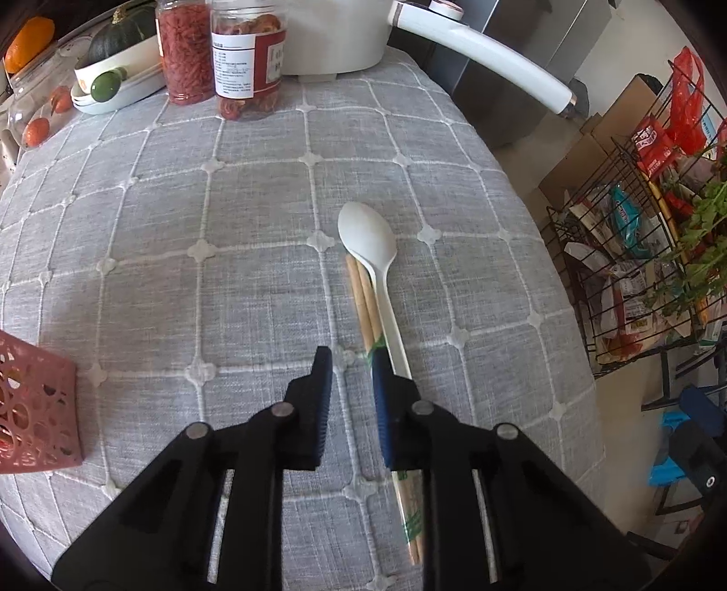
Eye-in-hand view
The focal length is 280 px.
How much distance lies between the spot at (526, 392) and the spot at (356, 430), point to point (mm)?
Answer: Approx. 114 mm
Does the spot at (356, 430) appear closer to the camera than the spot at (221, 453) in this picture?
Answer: No
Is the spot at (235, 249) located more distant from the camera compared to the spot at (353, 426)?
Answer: Yes
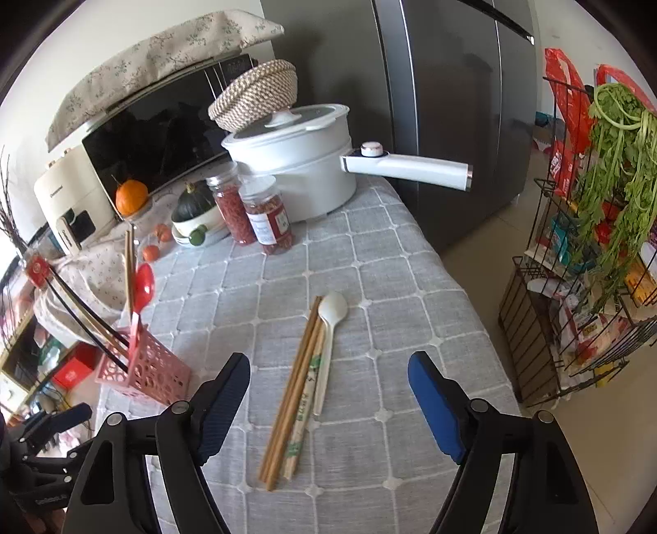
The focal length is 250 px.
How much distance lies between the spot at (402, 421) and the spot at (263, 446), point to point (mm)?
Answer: Approx. 142 mm
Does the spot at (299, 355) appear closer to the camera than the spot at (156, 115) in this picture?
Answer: Yes
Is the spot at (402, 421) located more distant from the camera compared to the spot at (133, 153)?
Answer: No
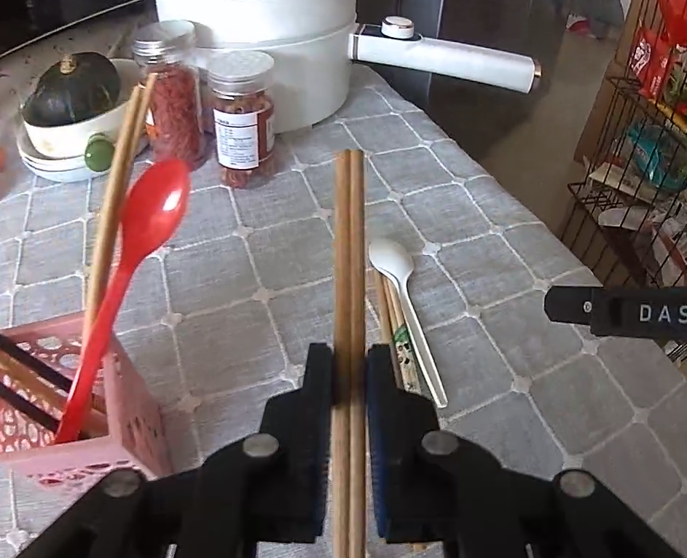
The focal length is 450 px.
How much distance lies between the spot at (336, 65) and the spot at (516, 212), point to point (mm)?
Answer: Approx. 240 mm
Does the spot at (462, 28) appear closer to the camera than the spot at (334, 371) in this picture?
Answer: No
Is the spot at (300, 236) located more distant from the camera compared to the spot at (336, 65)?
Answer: No
